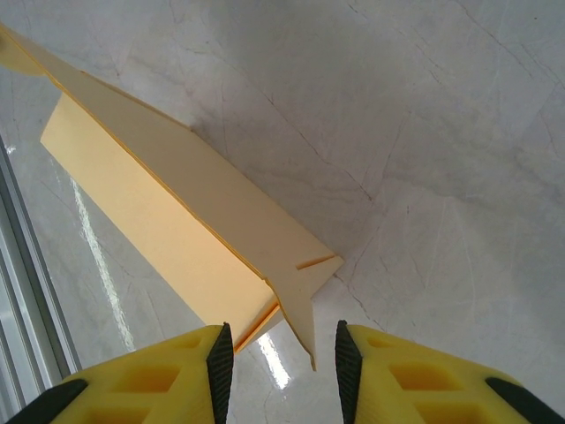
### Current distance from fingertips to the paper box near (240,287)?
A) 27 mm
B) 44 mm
B) 44 mm

